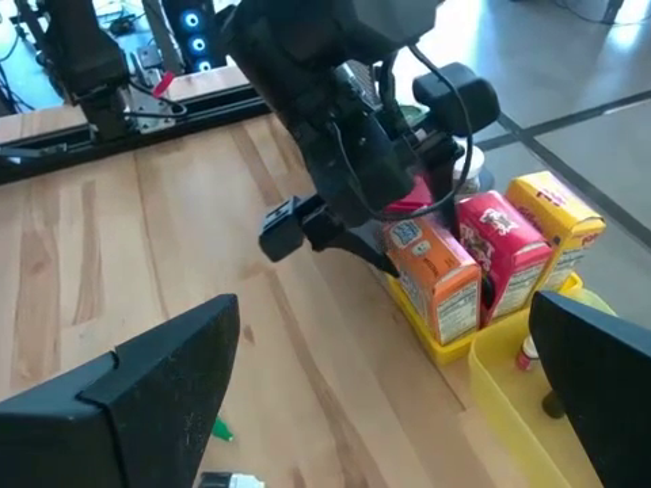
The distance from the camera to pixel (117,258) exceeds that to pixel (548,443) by 0.17 m.
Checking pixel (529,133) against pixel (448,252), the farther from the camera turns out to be pixel (529,133).
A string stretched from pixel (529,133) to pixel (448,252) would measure 1.99 m.
